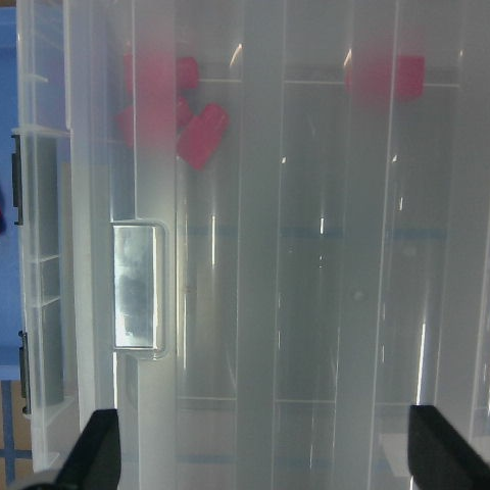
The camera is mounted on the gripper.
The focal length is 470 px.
What is the two-direction offset between the gripper axis and the grey latch at (17,182)? Give it in centimeters. Roughly is fine.
=> Left: 13cm / up: 8cm.
How far forward of the tool tip is the grey latch at (17,182), along the tool axis? Give it in centimeters. Roughly is fine.
=> 13cm.
